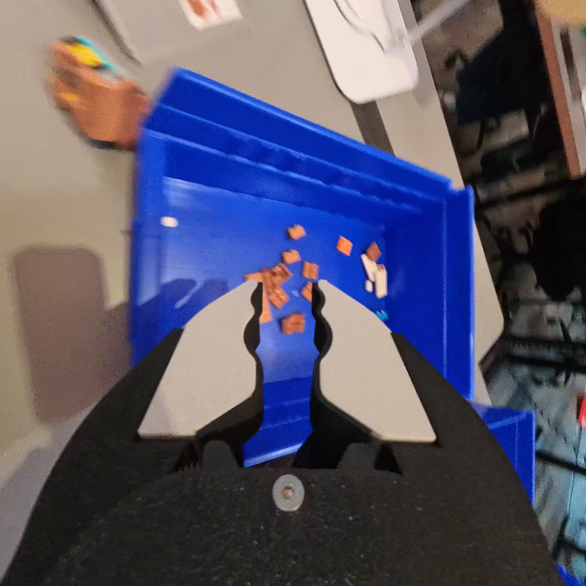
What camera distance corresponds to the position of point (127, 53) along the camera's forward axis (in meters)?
0.223

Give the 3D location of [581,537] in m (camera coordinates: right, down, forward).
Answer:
(3.032, 2.586, 2.869)

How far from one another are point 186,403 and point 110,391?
2.1 cm

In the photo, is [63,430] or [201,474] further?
[63,430]

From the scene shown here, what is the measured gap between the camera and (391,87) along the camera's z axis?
376 mm

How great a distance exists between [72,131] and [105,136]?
3.0 centimetres

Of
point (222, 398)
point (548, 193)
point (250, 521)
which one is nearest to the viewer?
point (250, 521)

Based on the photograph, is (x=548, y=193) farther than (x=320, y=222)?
Yes

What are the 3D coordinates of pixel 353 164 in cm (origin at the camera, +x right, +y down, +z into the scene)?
(4.9, -10.3, 22.5)

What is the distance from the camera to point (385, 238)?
361mm

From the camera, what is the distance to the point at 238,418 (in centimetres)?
6.8

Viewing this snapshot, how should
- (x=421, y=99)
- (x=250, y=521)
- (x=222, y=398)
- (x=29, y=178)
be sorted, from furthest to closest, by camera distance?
(x=421, y=99) → (x=29, y=178) → (x=222, y=398) → (x=250, y=521)

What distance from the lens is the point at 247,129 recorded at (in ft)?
0.601

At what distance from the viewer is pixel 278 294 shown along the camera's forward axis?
27.4cm

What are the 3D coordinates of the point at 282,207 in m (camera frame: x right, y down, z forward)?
(-0.011, -0.087, 0.287)

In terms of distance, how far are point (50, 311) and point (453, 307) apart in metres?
0.353

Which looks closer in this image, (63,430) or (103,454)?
(103,454)

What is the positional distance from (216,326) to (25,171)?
0.206 metres

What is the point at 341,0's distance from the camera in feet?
1.084

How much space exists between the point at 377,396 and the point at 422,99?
492 mm

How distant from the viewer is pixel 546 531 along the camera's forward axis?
2528 mm

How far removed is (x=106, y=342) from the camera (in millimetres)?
206

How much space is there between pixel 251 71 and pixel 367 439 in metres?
0.337
